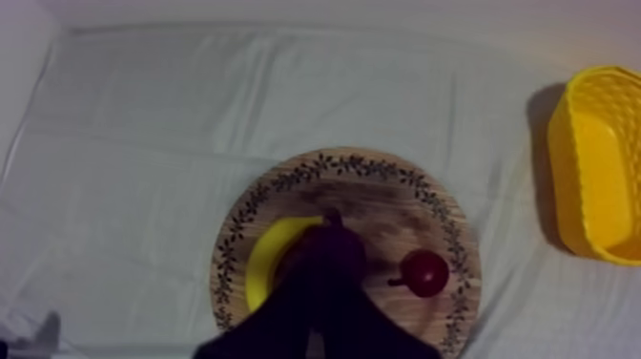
The surface at (509, 159) and the board at (382, 186): distance? Tell me briefly. Answer: Roughly 161mm.
distance camera the grapes at (332, 239)
Tell me briefly. Answer: 368mm or so.
Calculate the distance from the grapes at (332, 239) to the surface at (228, 297). Answer in a sentence. Answer: They're about 146mm apart.
What's the range from the camera to the board at (382, 186)? Answer in a sentence. Answer: The depth is 414mm.
What's the 3D distance the surface at (447, 136) to the surface at (500, 327)? Answer in a sentence. Answer: That's roughly 234mm.
Kindly provide the distance between the surface at (552, 204) and the surface at (577, 242). Tell me briefly. Answer: Approximately 83mm.
